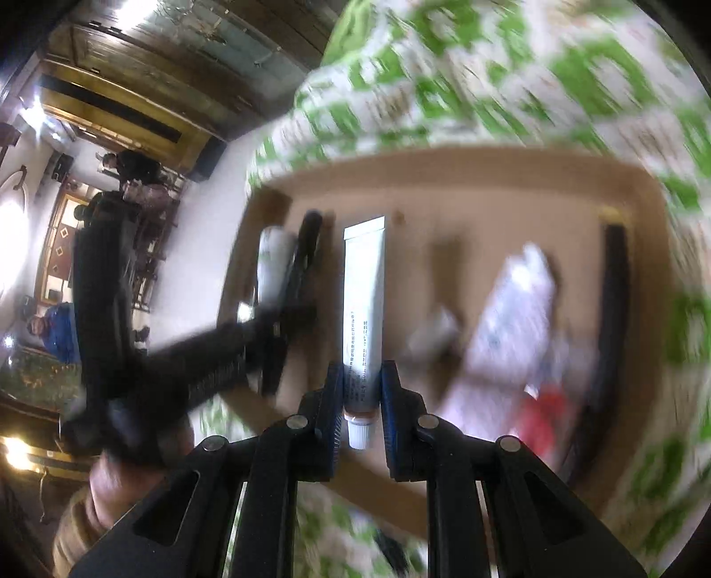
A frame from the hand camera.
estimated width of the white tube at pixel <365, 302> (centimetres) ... 1.7
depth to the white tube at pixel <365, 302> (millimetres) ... 112
